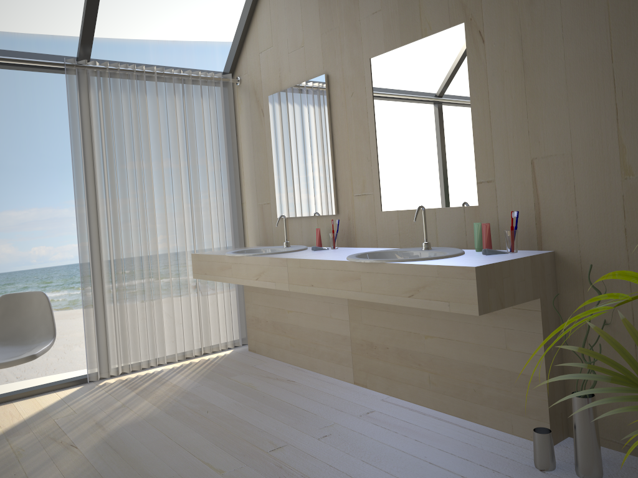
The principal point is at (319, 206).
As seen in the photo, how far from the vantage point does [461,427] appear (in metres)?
2.46

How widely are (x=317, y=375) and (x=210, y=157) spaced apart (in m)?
1.76

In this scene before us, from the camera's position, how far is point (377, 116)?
3088mm

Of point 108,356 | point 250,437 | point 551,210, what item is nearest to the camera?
point 551,210

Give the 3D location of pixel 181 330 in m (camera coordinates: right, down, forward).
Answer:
(-0.97, 0.88, 3.88)

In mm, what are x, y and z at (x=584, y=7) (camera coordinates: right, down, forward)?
(1027, -771, 2138)

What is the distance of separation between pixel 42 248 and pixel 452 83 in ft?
40.2

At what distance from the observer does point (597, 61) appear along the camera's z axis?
211 cm

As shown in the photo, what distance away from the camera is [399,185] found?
2982mm

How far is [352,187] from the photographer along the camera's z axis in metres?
3.29

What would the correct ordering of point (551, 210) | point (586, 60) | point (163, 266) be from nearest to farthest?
point (586, 60)
point (551, 210)
point (163, 266)

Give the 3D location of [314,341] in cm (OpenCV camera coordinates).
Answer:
(-3, 85, 345)

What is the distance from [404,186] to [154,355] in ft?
6.90

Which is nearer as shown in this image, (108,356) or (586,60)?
(586,60)

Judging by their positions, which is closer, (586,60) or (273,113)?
(586,60)

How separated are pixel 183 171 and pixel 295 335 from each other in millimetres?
1422

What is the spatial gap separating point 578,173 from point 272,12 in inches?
97.1

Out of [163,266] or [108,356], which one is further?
[163,266]

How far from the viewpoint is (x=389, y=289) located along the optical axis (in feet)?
7.63

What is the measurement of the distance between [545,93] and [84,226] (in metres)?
2.80

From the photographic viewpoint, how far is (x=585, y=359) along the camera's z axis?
221 cm

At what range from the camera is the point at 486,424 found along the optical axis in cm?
245

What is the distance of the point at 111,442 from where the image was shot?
2587 millimetres
